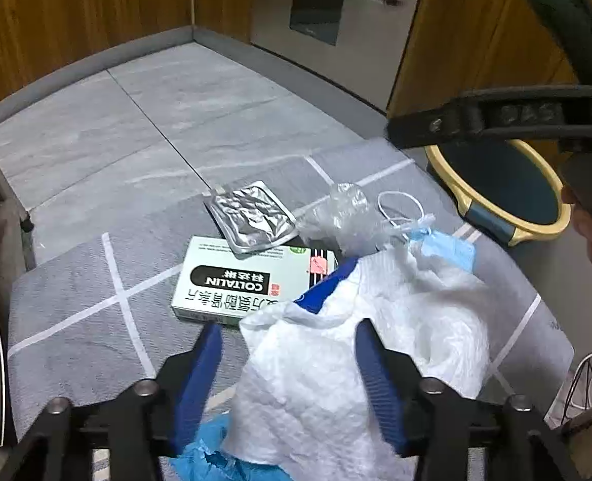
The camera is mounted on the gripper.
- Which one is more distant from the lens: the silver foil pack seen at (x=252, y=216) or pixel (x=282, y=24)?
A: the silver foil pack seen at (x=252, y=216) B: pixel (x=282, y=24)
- B
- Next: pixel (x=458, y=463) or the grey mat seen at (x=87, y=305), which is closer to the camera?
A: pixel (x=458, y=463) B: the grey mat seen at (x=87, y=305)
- A
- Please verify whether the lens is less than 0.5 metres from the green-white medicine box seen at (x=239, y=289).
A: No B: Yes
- B
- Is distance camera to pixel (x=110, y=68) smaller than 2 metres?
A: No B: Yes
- B
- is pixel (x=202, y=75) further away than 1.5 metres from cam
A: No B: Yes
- A
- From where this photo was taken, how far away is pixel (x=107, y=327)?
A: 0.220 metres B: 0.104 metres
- A
